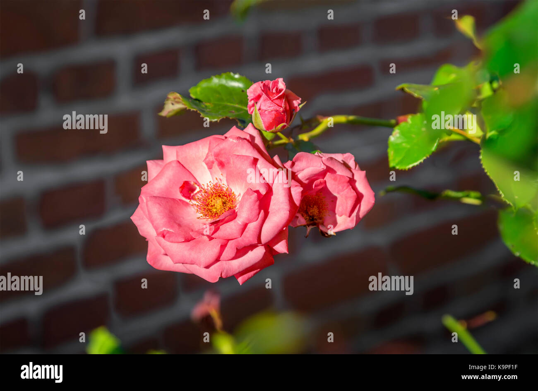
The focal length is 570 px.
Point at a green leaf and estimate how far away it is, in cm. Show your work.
Position in the image: (214, 99)
Opposite edges: (164, 103), (246, 96)
Span in the image = √((246 - 164)² + (103 - 96)²) = 82 px
Physical span ≈ 4.3 cm
Distance = focal length × physical span / span in the image = 570 × 4.3 / 82 = 29.9 cm
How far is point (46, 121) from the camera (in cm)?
48.0
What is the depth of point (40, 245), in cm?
49.9
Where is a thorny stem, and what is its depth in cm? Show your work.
Position in the image: (344, 120)
Opposite edges: (297, 136), (394, 119)
Span in the image = √((394 - 297)² + (136 - 119)²) = 98 px
Physical span ≈ 5.3 cm
Distance = focal length × physical span / span in the image = 570 × 5.3 / 98 = 30.8 cm
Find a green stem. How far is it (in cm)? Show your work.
Position in the image: (440, 195)
Opposite edges: (380, 191), (483, 199)
Span in the image = √((483 - 380)² + (199 - 191)²) = 103 px
Physical span ≈ 6.3 cm
Distance = focal length × physical span / span in the image = 570 × 6.3 / 103 = 34.9 cm
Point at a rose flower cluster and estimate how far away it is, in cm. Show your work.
Position in the image: (238, 207)
Opposite edges: (140, 231), (353, 160)
Span in the image = √((353 - 140)² + (231 - 160)²) = 225 px
Physical span ≈ 10.3 cm
Distance = focal length × physical span / span in the image = 570 × 10.3 / 225 = 26.1 cm
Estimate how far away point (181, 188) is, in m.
0.27
